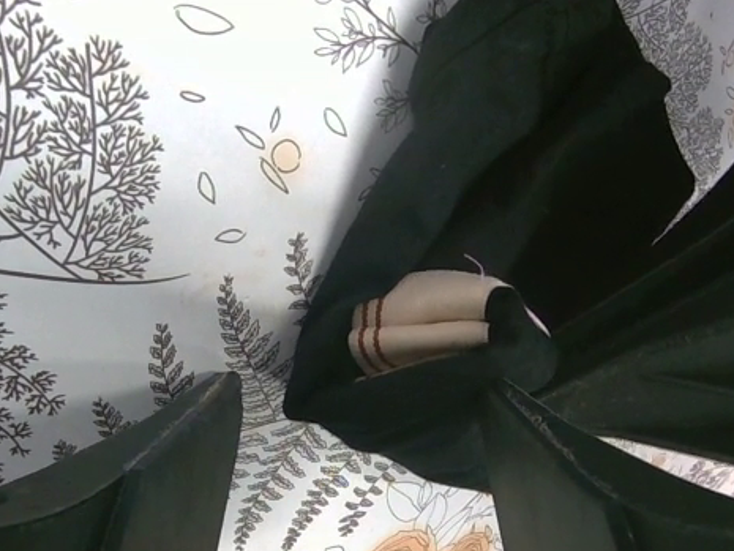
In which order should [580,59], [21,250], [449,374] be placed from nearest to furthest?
[21,250]
[449,374]
[580,59]

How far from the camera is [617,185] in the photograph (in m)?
0.184

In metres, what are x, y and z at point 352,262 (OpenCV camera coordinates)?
(-0.003, -0.003, 0.152)

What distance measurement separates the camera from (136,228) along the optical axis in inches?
4.91

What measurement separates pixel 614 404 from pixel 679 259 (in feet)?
0.137

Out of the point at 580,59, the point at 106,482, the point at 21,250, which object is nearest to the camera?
the point at 106,482

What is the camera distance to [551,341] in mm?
162

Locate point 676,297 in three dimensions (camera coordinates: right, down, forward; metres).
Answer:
(0.079, 0.006, 0.158)

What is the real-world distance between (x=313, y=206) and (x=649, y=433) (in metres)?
0.113

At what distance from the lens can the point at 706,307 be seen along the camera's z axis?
147 millimetres

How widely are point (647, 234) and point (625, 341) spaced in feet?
0.172

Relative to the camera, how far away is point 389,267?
0.153m

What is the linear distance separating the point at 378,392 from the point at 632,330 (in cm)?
6.7

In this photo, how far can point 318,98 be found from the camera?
5.46 inches

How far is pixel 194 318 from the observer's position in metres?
0.139

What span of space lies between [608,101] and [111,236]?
0.130 m

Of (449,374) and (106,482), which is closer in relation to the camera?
(106,482)

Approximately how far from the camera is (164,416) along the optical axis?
112 mm

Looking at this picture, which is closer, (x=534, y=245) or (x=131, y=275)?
(x=131, y=275)

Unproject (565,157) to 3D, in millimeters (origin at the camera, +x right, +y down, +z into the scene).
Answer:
(53, -32, 169)

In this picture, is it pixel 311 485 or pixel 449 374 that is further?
pixel 311 485

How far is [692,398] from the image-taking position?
16.3 cm

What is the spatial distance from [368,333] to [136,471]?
7.5cm
